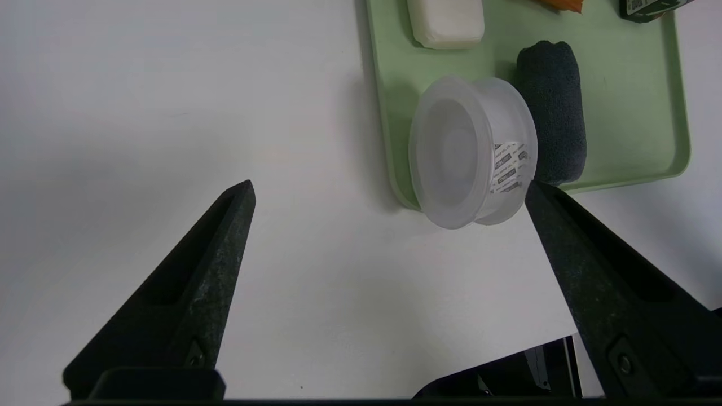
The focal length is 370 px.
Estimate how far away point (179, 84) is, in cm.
25.4
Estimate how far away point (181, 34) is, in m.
0.256
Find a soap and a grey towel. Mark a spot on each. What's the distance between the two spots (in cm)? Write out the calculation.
Soap: pixel (447, 20), depth ≈ 29.1 cm
Grey towel: pixel (545, 82), depth ≈ 30.1 cm
Offset in the image plane ≈ 9.6 cm
Depth offset = 30.1 - 29.1 = 1.0 cm
Distance = √(offset in the image plane² + depth offset²) = √(9.6² + 1.0²) = 9.7 cm
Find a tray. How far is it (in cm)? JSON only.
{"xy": [625, 49], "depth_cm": 39.3}
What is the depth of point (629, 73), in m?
0.394
